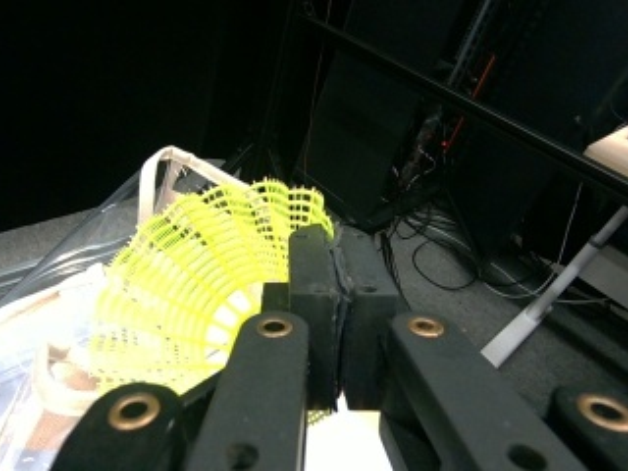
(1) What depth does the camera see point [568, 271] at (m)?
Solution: 1.456 m
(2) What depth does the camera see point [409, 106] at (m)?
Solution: 1.444 m
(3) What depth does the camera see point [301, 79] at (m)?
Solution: 1.395 m
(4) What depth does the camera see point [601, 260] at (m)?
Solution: 1.402 m
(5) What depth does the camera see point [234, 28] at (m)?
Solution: 1.295 m
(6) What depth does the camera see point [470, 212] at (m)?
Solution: 1.810 m
